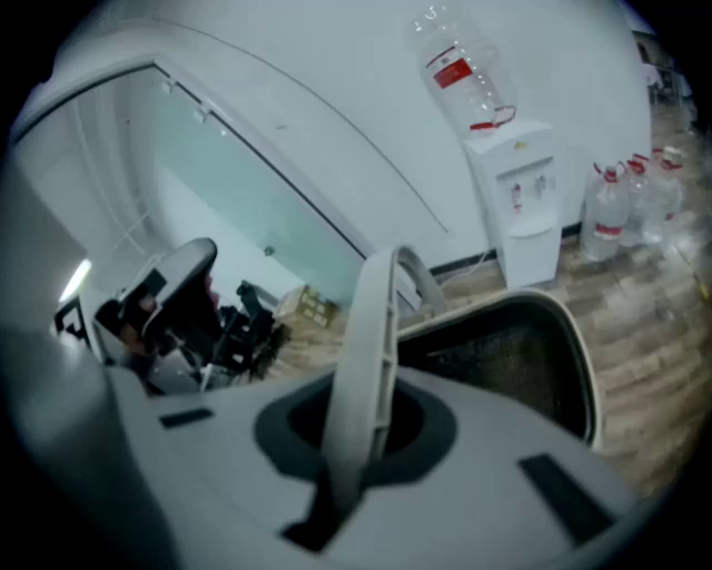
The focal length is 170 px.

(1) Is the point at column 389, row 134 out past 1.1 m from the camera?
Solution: no
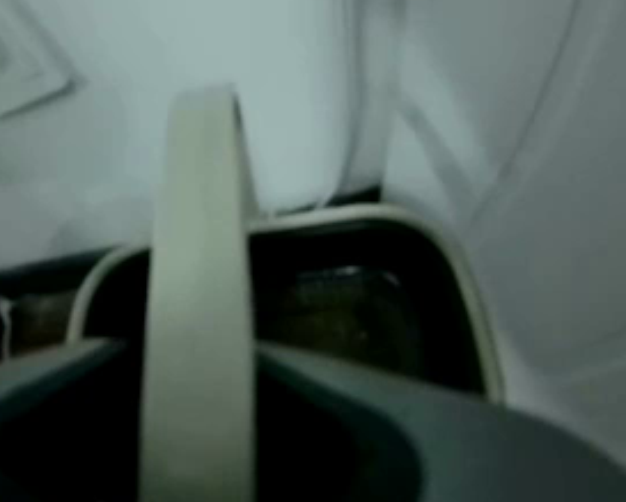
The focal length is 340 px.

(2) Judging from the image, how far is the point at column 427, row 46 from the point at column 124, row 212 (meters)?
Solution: 0.28 m
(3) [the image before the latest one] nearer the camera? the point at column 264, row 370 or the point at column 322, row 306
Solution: the point at column 322, row 306
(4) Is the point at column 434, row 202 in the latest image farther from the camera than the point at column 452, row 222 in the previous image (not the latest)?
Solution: no
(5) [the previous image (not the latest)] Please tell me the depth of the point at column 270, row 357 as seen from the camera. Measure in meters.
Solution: 2.25 m
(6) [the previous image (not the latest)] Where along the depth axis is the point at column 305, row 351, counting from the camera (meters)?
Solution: 1.83 m
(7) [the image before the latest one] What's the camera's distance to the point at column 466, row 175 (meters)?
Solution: 0.64 m
